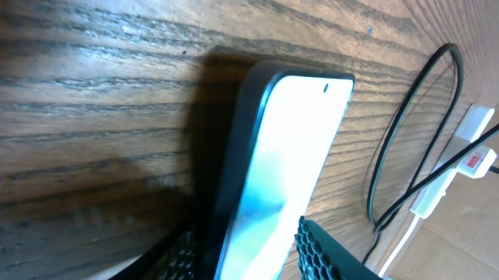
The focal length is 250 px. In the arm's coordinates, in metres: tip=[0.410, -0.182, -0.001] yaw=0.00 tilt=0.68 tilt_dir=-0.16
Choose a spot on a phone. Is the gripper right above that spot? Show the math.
Phone: at (293, 98)
Where the gripper would land: (247, 229)
Gap right in the image ≈ 0.014 m
Gap up in the image ≈ 0.050 m
Image right, in the arm's axes = (cos(yaw), sin(yaw)) = (cos(0.00), sin(0.00)) = (1.000, 0.000)
Image up, in the arm's axes = (-sin(yaw), cos(yaw)) = (0.000, 1.000)
Move = gap right × image right + gap up × image up = 0.014 × (1.000, 0.000) + 0.050 × (0.000, 1.000) = (0.014, 0.050) m
Target = tip + move = (0.410, -0.182) + (0.014, 0.050) = (0.424, -0.132) m
Length of the move = √(0.014² + 0.050²) = 0.052 m
Lined up (within 0.02 m)? 0.052 ≥ 0.02, so no
